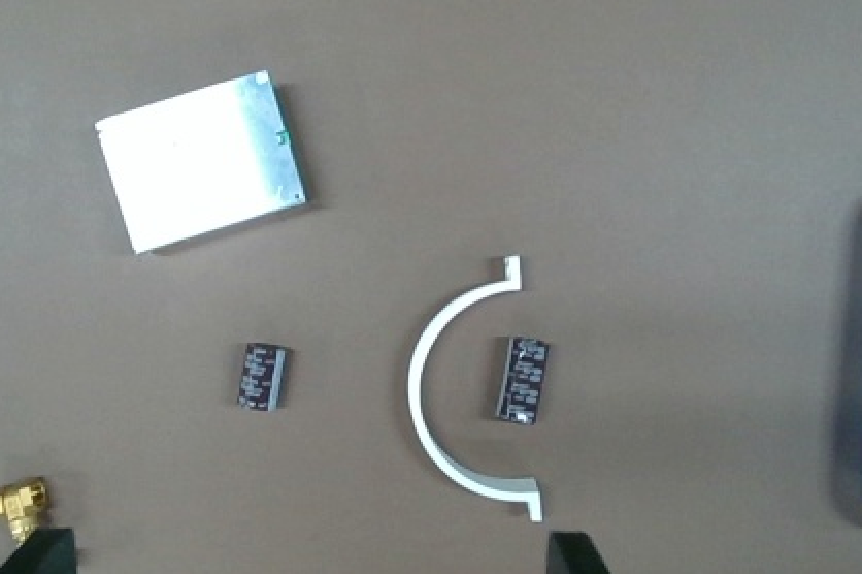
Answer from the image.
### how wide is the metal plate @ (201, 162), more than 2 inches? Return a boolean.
true

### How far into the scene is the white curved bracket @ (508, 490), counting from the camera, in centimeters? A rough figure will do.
60 centimeters

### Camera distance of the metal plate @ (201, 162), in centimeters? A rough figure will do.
57 centimeters

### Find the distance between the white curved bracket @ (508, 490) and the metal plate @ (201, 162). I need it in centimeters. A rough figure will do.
33 centimeters

